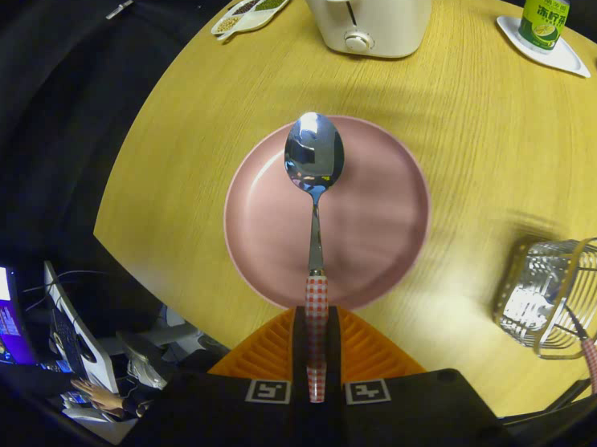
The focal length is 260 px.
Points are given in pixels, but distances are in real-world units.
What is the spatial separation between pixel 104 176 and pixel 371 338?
996mm

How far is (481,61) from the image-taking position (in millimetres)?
203

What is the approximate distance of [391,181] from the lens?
229mm

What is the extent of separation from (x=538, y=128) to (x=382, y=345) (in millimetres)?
292

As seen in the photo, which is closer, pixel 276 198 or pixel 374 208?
pixel 374 208

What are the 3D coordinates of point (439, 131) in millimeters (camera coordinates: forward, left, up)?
(223, -141, 106)

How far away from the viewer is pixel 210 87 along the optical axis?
0.35 metres

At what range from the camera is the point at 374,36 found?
208 mm

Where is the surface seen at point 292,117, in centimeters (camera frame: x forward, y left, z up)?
(28.8, 0.9, 14.3)

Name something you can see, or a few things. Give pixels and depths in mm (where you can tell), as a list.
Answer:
- pink plate (364, 231): 233 mm
- white tray (564, 60)
- fork (589, 357)
- green bottle (544, 10)
- spoon (315, 175): 180 mm
- wire cutlery holder (560, 296)

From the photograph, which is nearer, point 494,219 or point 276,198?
point 494,219

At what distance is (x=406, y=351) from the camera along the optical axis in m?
0.20

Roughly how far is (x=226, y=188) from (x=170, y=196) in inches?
4.01

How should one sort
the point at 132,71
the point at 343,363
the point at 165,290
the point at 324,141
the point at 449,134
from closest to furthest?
the point at 343,363
the point at 324,141
the point at 449,134
the point at 165,290
the point at 132,71

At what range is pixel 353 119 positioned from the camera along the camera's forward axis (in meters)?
0.23

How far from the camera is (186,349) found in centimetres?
110.7

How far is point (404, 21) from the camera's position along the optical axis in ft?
0.57

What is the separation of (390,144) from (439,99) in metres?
0.10
